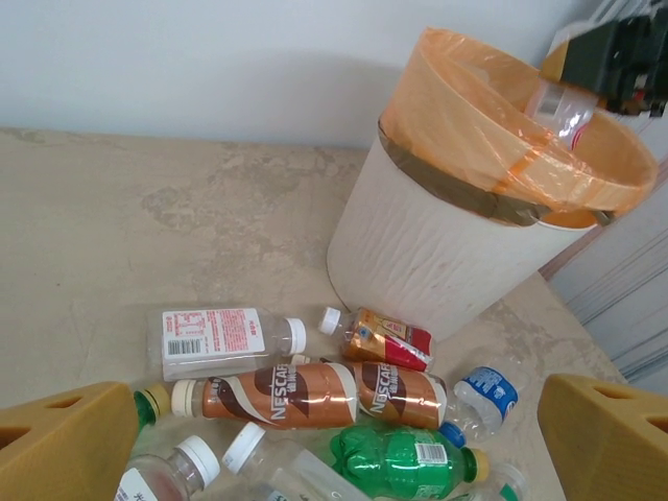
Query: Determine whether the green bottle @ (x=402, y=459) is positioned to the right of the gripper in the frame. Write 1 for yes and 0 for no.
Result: 1
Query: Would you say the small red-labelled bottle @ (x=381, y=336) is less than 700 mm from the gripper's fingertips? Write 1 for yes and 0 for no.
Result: 1
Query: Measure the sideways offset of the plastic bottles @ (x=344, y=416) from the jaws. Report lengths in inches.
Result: From here, 0.4 in to the right.
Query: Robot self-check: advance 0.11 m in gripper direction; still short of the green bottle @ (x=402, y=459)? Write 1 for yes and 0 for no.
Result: 1
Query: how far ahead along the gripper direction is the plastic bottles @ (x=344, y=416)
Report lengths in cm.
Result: 18.5 cm forward.
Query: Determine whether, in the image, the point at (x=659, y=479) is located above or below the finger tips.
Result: The point at (x=659, y=479) appears below the finger tips in the image.
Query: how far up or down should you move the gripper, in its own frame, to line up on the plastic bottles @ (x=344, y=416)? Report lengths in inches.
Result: It's 8.5 in down.
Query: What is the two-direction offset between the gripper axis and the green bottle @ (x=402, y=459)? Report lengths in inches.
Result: It's 2.5 in to the right and 10.1 in down in the gripper's frame.
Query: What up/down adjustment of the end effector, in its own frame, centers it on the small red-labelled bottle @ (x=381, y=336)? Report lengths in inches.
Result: Move 8.4 in down.
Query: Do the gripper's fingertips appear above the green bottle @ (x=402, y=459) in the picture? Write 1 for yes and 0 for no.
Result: 1.
